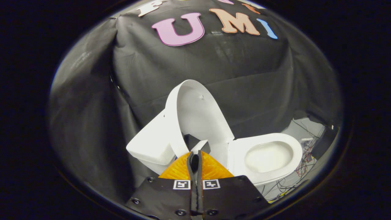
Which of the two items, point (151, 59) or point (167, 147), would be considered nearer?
point (167, 147)

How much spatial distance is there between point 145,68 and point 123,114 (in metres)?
0.319

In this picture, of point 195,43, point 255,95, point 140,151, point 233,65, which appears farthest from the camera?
point 255,95

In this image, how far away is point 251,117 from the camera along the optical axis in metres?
0.700

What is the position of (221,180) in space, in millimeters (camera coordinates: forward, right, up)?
(63, 19, -63)

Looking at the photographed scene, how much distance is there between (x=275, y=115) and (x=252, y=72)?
505 mm

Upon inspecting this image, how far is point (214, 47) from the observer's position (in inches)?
17.92

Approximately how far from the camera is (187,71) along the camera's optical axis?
1.677 feet

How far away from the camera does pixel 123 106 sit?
1.466 feet

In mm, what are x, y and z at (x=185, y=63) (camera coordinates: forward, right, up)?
(491, -70, 317)

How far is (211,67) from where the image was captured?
51.6cm

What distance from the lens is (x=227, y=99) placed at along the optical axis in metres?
0.611

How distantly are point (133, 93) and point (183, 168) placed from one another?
585 mm

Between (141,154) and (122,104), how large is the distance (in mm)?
450

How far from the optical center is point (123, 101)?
45.6cm

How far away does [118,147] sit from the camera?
0.331 meters

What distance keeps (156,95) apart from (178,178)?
550 millimetres

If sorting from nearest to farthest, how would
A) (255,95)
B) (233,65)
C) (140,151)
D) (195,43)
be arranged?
(140,151)
(195,43)
(233,65)
(255,95)

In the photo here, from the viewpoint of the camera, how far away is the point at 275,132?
829 mm

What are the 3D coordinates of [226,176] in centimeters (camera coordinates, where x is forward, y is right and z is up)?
(7.5, 2.8, -6.9)

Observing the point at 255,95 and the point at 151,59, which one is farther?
the point at 255,95

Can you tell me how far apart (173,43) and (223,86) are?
42.5 centimetres

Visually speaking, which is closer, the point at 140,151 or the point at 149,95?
the point at 140,151
